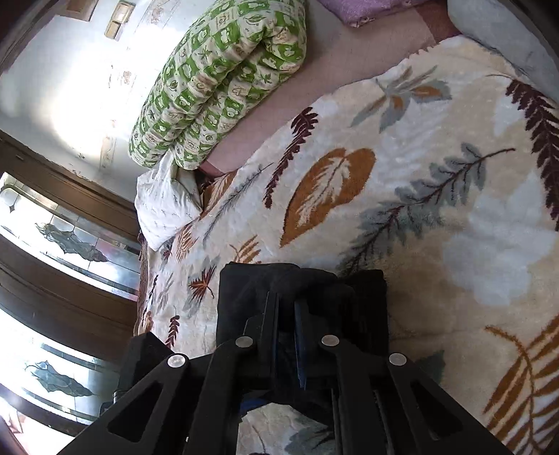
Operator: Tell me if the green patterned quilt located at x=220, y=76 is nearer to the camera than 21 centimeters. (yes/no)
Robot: No.
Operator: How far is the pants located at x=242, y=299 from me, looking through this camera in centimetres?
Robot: Around 20.1 centimeters.
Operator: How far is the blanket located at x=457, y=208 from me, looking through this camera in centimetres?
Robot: Around 13.8 centimeters.
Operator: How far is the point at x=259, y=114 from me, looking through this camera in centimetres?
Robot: Around 43.2 centimeters.
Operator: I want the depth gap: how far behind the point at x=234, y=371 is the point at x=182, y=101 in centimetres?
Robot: Around 25.9 centimeters.
